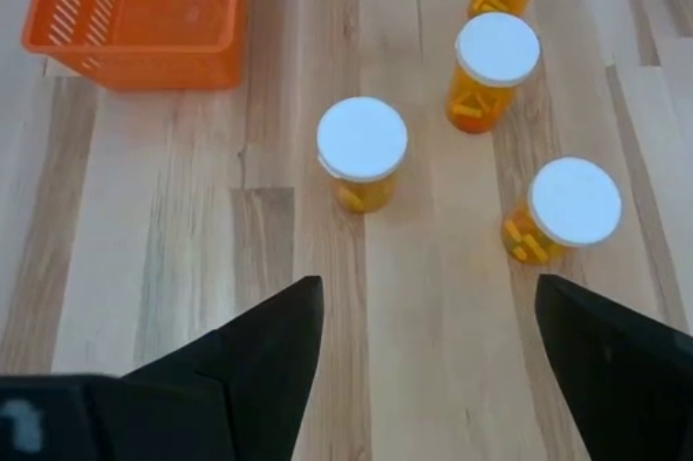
Prompt: How wide does the hand have to open to take the round white cap @ (496,43) (cm)? Return JSON.
Response: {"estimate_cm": 4.6}

Prompt: Which one is more in the foreground, the round white cap @ (496,43) or the orange basket? Return JSON.
Response: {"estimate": "round white cap"}

Prompt: Please give distance of the round white cap @ (496,43) from the orange basket @ (139,26). I need it in cm. Return JSON.
Response: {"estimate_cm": 24.6}

